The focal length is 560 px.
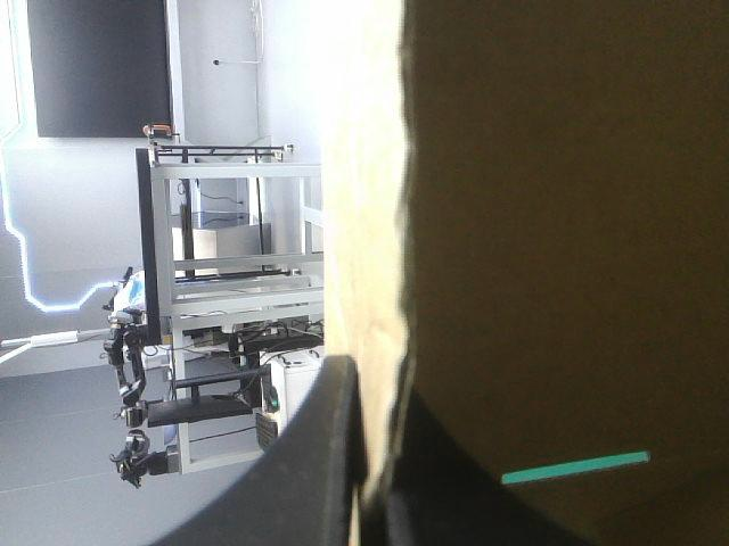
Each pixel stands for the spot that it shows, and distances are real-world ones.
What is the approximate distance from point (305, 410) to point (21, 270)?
492.9 centimetres

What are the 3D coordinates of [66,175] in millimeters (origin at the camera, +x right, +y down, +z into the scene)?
(-2212, -525, 4290)

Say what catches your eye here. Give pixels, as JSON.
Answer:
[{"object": "board", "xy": [547, 229]}]

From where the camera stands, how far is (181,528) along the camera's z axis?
61 millimetres

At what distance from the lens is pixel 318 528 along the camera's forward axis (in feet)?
0.199

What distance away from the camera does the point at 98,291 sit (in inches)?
177.43

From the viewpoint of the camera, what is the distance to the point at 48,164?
4238 mm

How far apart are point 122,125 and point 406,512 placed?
4748 mm

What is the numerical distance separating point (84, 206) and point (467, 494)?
4807 millimetres

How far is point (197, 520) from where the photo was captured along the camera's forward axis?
0.063 metres

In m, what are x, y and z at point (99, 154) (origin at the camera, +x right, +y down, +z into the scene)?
(-1.987, -0.697, 4.337)

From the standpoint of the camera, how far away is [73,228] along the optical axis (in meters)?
4.367

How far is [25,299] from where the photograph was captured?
435.3 centimetres

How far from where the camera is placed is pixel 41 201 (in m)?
4.265
